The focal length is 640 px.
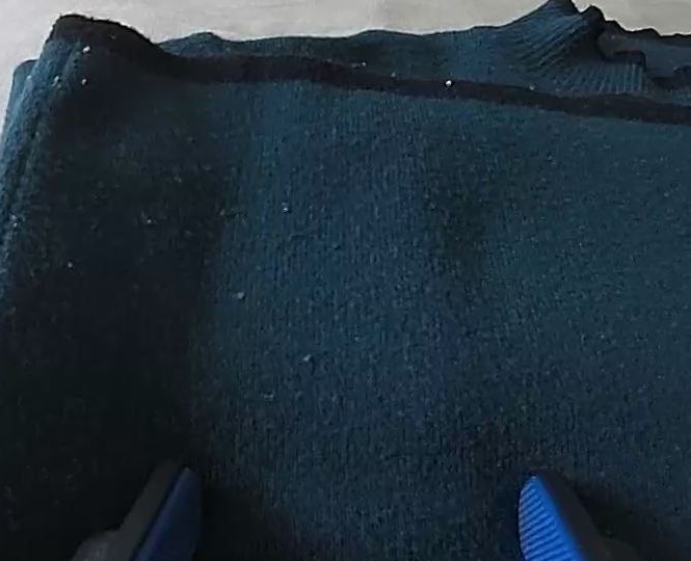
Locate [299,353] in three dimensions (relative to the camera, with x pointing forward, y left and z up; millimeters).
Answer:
(130, 9, -15)

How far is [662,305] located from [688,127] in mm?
84

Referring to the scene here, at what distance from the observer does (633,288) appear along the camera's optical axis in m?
0.148

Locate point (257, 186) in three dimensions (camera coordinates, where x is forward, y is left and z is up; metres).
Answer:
(0.156, 0.022, 0.023)

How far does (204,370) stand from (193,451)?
17 mm

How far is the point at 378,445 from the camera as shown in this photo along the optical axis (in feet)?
0.391

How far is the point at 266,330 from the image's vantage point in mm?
133

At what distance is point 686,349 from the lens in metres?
0.138

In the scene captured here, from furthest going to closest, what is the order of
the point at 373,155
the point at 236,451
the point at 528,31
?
1. the point at 528,31
2. the point at 373,155
3. the point at 236,451

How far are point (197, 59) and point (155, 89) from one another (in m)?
0.020

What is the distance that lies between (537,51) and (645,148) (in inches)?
2.84

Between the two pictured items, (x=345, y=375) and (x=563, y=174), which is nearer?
(x=345, y=375)

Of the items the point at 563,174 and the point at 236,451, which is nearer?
the point at 236,451

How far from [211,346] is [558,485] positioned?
0.242 ft

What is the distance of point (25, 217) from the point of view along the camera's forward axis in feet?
0.417

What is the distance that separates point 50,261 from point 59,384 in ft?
0.093

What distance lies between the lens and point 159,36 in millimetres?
223

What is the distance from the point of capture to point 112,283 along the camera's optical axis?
130 millimetres

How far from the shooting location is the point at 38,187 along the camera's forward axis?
0.436 feet

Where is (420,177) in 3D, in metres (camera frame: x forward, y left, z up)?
(0.161, -0.019, 0.026)

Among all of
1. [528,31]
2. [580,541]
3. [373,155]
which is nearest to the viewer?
[580,541]

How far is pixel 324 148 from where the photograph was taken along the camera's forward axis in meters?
0.164
